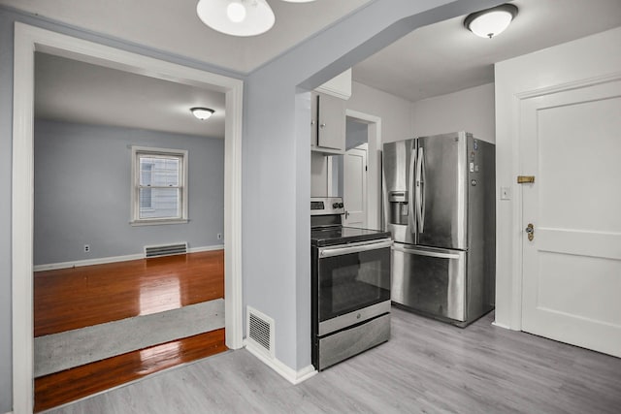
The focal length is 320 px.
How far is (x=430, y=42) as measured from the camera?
2.76 metres

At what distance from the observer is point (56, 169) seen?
5.60 meters

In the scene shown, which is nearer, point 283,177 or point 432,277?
point 283,177

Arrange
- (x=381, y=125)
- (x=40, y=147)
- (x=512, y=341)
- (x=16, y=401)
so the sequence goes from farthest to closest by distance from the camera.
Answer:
1. (x=40, y=147)
2. (x=381, y=125)
3. (x=512, y=341)
4. (x=16, y=401)

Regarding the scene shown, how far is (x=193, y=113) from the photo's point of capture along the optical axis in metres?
5.09

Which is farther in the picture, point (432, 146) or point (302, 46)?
point (432, 146)

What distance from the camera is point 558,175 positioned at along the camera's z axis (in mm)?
2799

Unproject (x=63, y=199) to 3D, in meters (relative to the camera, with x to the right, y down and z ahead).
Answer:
(-4.38, -0.14, 5.69)

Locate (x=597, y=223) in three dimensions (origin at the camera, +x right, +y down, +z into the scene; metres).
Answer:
(2.33, 0.13, 2.61)

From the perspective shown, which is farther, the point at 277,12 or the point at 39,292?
the point at 39,292

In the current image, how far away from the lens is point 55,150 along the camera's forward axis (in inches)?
221

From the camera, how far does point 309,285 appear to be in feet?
7.37

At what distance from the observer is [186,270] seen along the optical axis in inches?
218

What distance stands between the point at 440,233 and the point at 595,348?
4.82ft

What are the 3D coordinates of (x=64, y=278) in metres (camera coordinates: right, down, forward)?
(-3.87, 1.13, 5.05)

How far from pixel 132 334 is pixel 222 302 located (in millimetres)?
1067

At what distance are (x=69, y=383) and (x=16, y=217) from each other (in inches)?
48.5

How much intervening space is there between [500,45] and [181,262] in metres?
5.96

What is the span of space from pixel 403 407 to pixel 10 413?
217 cm

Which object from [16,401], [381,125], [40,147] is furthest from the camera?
[40,147]

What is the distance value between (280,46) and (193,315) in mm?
2791

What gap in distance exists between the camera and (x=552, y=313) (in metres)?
2.81

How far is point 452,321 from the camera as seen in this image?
3109 mm
